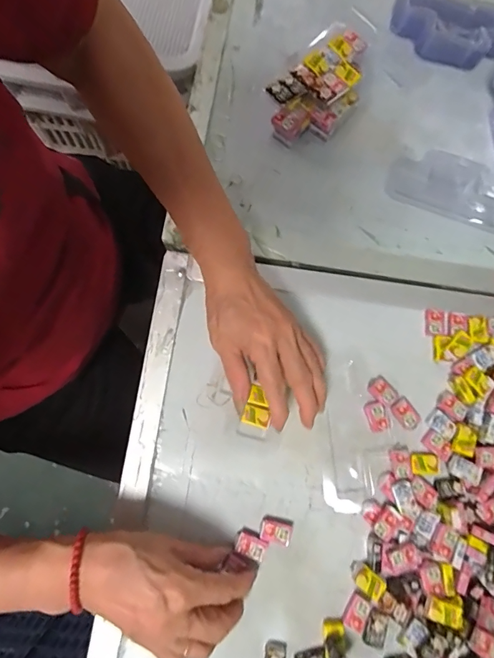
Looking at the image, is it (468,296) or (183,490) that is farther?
(468,296)

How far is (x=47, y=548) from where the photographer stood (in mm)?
279

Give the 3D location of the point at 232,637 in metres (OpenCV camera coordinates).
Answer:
(-0.012, 0.255, 0.327)

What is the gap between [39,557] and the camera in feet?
0.896

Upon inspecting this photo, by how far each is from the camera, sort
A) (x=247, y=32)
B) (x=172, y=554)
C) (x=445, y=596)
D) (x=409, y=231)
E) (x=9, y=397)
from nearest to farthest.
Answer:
1. (x=172, y=554)
2. (x=445, y=596)
3. (x=9, y=397)
4. (x=409, y=231)
5. (x=247, y=32)

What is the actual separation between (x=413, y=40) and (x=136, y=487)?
1.862ft

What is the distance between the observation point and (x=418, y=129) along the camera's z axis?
1.479 ft

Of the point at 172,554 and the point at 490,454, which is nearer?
the point at 172,554

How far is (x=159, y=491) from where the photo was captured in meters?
0.352

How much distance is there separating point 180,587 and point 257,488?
0.106 m

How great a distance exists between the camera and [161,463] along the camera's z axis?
35.7cm

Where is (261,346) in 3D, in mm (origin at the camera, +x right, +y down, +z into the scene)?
(11, 13, 307)

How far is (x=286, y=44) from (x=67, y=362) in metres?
0.439

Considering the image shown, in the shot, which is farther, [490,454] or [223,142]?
[223,142]

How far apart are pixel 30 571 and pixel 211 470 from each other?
5.91 inches

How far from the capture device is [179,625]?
0.279 m

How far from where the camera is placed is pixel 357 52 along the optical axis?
0.405 m

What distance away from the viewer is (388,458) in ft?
1.198

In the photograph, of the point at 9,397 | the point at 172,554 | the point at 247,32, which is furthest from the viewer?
the point at 247,32

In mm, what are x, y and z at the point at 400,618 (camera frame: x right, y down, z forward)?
(126, 238, 326)

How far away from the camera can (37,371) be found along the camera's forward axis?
0.389 m

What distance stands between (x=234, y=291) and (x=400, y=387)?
19.1 cm

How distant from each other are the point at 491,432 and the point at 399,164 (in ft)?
0.945
